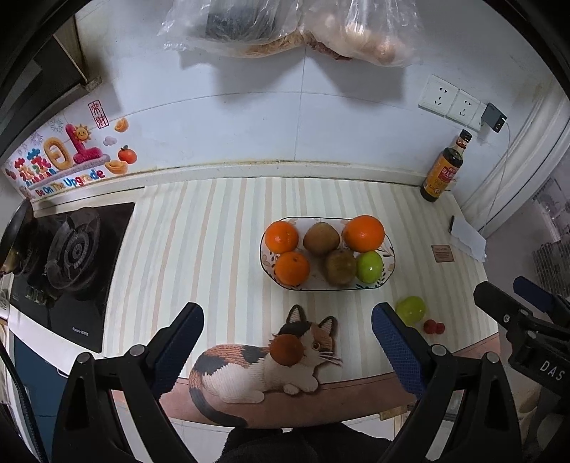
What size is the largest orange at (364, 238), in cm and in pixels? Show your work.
True size ≈ 7.0 cm
Opposite edges: (359, 215), (367, 251)
Apparent size = sqrt((367 - 359)^2 + (251 - 215)^2) = 37 px
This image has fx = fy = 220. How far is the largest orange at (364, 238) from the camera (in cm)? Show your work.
Depth = focal length * true size / apparent size = 220 * 7.0 / 37 = 41.6 cm
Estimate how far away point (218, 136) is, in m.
0.434
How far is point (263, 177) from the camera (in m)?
0.540
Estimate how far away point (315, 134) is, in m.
0.443
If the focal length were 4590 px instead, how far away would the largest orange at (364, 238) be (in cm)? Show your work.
Depth = focal length * true size / apparent size = 4590 * 7.0 / 37 = 868.4 cm
